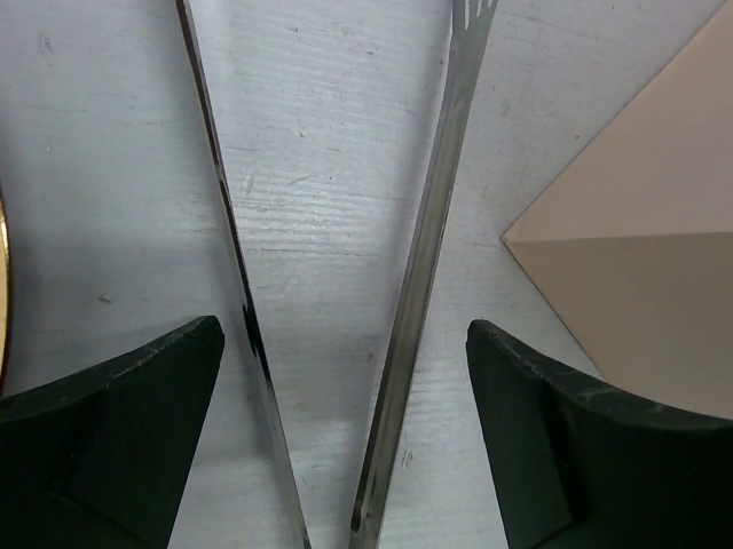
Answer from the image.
In this image, which is closer: pixel (718, 162) or pixel (337, 129)?

pixel (718, 162)

Estimate how far pixel (37, 413) lies from pixel (305, 20) in the physical scene. (Unit: cm)

~14.7 centimetres

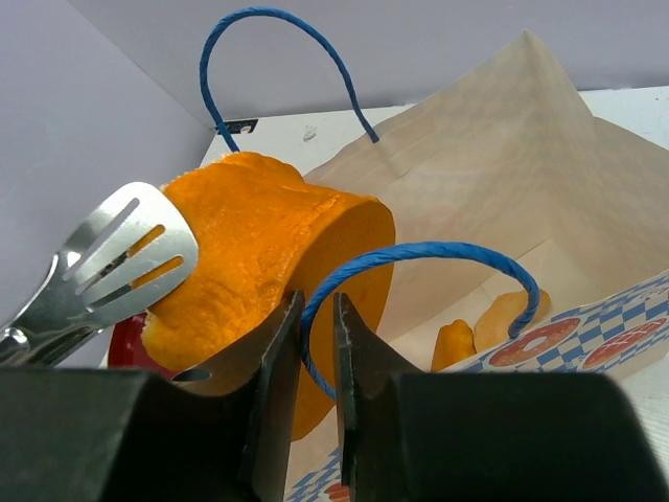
In this image, which is closer: pixel (635, 201) or pixel (147, 271)?

pixel (147, 271)

Estimate how far pixel (507, 145) lies from pixel (550, 183) in the physical scene. (Unit: cm)

~7.2 centimetres

